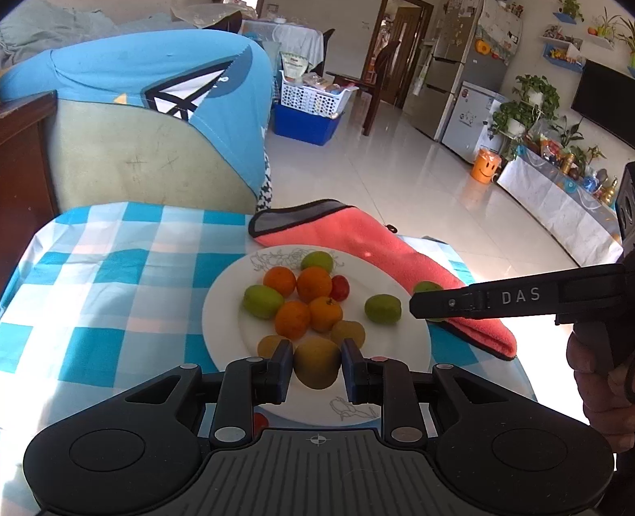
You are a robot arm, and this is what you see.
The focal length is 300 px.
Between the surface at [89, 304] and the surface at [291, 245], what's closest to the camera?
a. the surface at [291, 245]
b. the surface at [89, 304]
b.
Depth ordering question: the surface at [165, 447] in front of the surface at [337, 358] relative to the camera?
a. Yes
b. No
a.
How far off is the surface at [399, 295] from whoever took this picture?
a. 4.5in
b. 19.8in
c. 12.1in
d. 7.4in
c.
